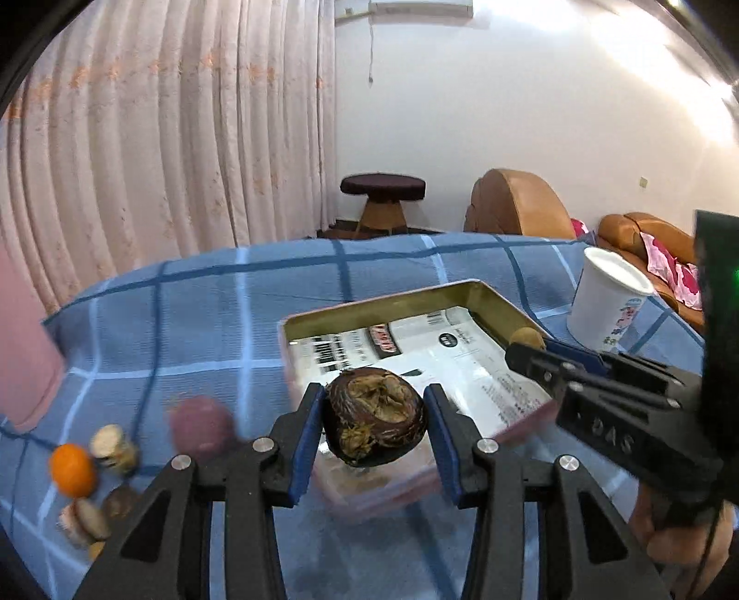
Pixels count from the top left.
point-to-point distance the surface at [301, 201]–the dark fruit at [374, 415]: 6.8 feet
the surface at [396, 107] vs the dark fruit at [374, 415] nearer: the dark fruit at [374, 415]
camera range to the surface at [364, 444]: 0.3 feet
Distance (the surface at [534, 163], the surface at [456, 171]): 2.3 feet
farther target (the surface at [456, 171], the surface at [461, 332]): the surface at [456, 171]
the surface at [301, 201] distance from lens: 6.2 feet
